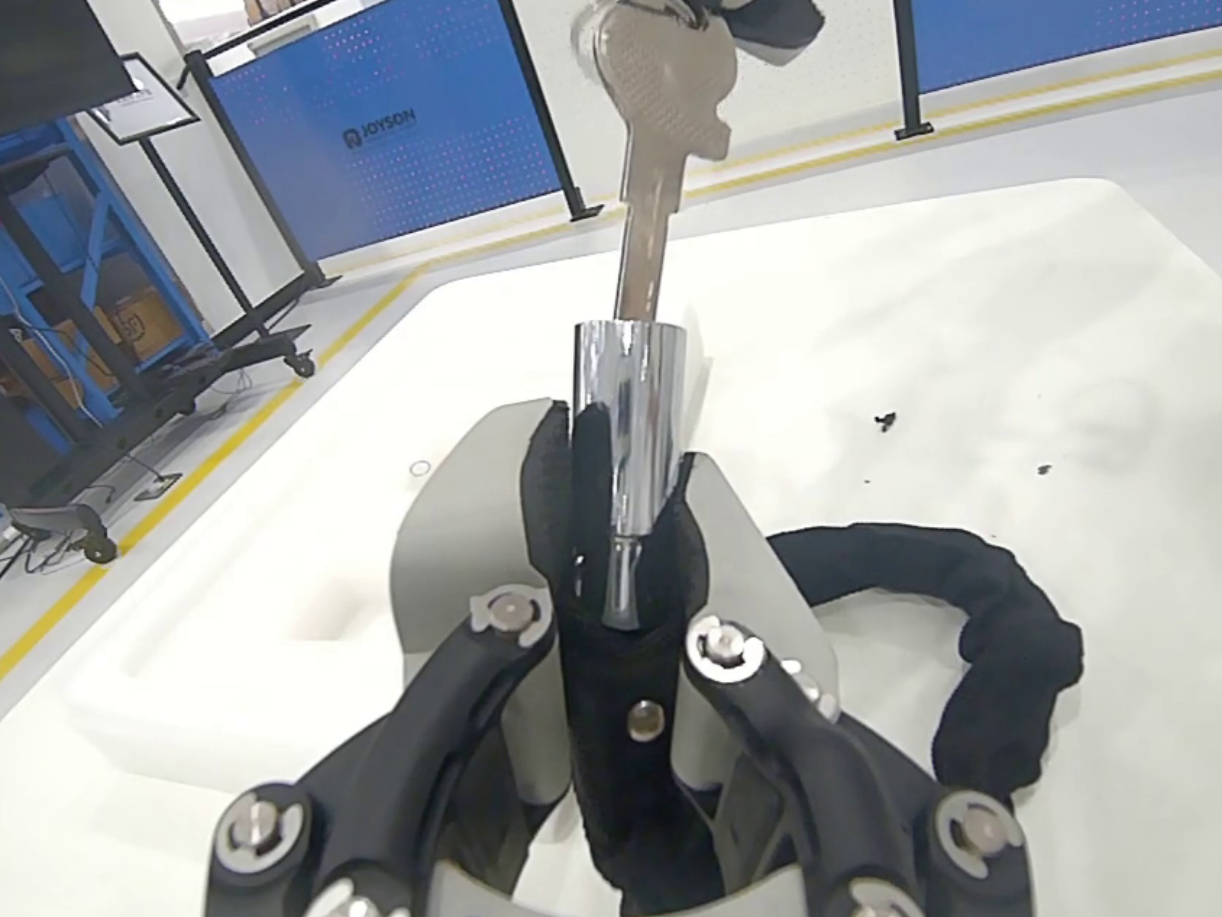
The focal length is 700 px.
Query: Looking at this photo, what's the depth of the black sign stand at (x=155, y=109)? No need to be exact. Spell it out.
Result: Two hundred forty-four centimetres
